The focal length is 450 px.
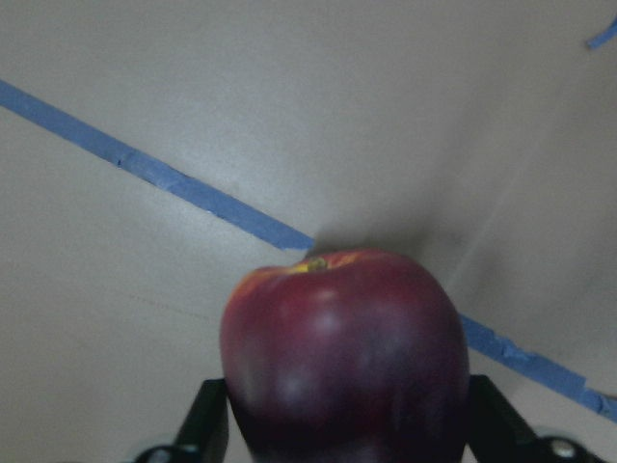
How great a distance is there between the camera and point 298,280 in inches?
5.15

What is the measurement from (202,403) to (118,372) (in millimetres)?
89

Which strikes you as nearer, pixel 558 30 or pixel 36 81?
pixel 558 30

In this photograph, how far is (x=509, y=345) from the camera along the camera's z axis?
0.523 feet

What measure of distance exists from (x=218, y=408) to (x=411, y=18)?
5.27 inches

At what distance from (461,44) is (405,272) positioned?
0.239 feet

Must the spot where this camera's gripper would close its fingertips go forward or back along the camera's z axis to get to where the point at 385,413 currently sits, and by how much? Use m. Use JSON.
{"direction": "back", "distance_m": 0.041}

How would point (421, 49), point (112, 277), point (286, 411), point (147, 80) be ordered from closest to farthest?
point (286, 411) < point (421, 49) < point (147, 80) < point (112, 277)

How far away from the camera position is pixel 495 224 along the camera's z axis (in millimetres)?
150

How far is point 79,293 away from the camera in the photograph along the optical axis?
195 millimetres

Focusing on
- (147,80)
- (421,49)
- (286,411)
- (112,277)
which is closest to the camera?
(286,411)

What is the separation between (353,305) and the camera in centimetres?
12.2

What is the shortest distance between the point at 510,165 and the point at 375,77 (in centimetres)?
5.2

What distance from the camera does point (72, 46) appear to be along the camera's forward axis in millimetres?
167

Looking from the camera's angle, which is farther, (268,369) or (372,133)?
(372,133)

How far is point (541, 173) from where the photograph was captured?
0.143 meters

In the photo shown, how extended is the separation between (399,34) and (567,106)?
56 mm

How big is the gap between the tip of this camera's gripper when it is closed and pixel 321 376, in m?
0.047

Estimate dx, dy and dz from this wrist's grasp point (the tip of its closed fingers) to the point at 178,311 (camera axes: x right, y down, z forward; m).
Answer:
(-0.067, -0.025, 0.026)

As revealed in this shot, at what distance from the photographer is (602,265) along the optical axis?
0.479ft

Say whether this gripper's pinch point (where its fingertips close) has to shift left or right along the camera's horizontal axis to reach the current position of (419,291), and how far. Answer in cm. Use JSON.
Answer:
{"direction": "right", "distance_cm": 2.0}

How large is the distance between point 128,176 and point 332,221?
8.2 centimetres

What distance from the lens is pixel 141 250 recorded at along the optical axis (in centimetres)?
18.3

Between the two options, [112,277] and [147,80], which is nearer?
[147,80]

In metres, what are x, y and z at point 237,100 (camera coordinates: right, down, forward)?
(-0.026, -0.047, 0.159)

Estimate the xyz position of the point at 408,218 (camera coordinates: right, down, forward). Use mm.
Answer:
(34, -5, 156)

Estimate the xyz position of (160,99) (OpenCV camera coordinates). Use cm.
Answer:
(-5.5, -4.9, 16.5)
